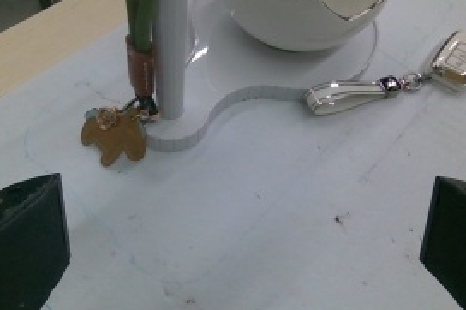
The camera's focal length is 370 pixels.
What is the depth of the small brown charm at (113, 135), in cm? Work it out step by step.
Actual span ≈ 3.9 cm
Edges: (113, 108), (113, 163)
Span in the image = 163 - 108 = 55 px
Distance from the camera = focal length · actual span / span in the image = 370 · 3.9 / 55 = 26.2 cm
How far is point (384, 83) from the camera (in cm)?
30.9
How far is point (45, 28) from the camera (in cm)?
35.3
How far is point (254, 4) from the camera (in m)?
0.261
